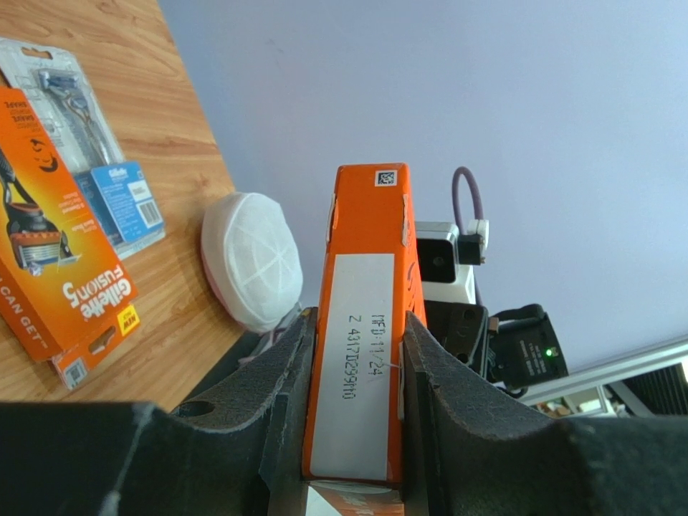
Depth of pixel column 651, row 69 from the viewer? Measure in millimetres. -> 689 millimetres
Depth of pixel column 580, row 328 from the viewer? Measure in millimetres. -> 792 millimetres
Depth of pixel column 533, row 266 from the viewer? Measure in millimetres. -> 778 millimetres
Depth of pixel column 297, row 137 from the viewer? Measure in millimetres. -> 775 millimetres
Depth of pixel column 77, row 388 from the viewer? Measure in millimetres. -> 333 millimetres
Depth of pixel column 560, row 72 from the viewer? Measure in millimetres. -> 706 millimetres
